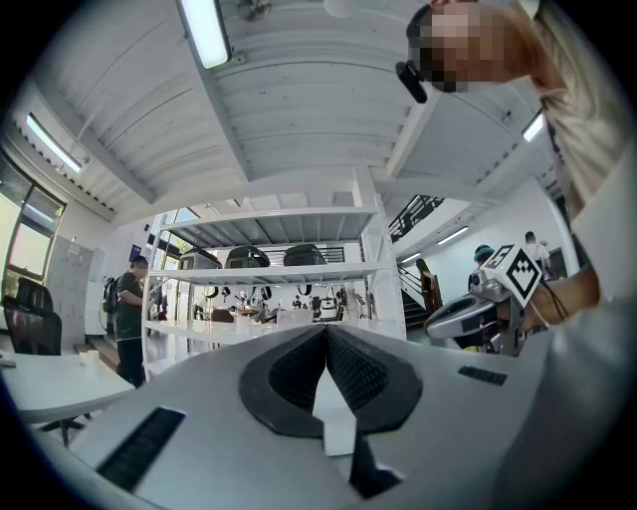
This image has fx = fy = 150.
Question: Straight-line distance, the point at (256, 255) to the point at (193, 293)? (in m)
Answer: Roughly 1.040 metres

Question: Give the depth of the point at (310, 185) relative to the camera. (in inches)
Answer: Roughly 72.4 inches

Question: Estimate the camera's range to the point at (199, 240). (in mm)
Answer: Roughly 1362 millimetres

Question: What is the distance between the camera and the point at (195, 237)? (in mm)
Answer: Roughly 1287 millimetres

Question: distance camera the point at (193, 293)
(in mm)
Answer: Roughly 1419 millimetres

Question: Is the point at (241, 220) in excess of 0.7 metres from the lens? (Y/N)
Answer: Y

